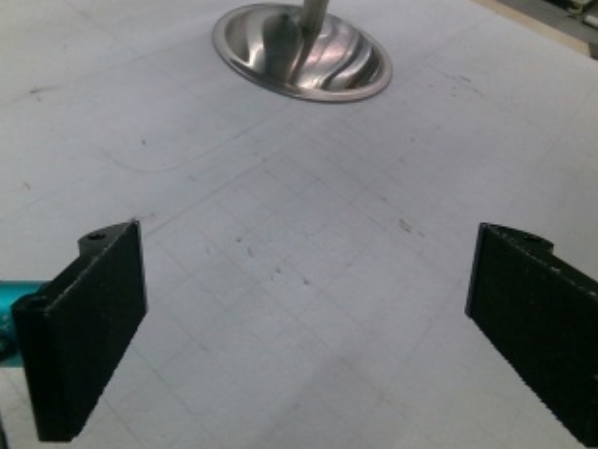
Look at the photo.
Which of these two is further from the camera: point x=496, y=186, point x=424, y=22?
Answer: Point x=424, y=22.
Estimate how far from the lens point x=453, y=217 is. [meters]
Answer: 0.259 m.
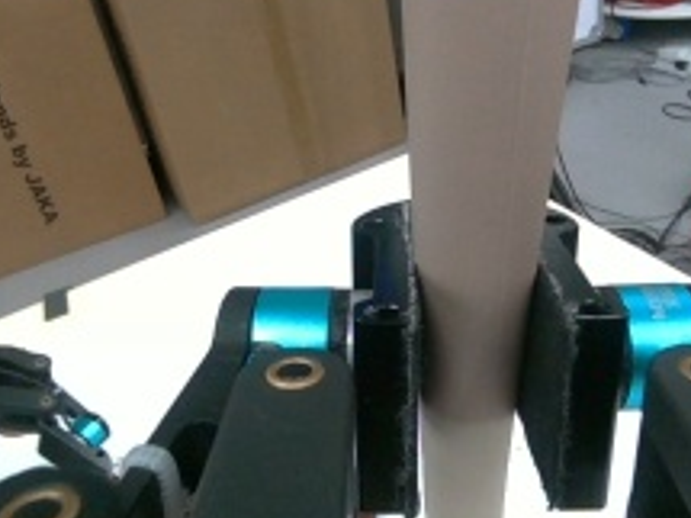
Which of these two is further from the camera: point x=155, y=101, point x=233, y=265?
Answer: Point x=155, y=101.
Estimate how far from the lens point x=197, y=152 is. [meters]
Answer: 2.009 m.
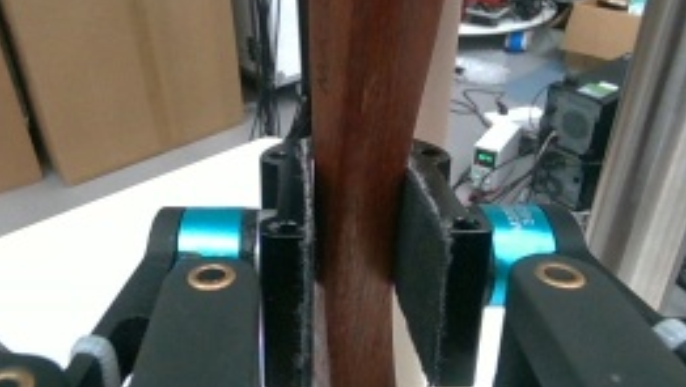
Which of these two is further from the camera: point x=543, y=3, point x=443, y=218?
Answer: Point x=543, y=3.
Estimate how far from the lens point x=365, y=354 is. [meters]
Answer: 0.105 m.
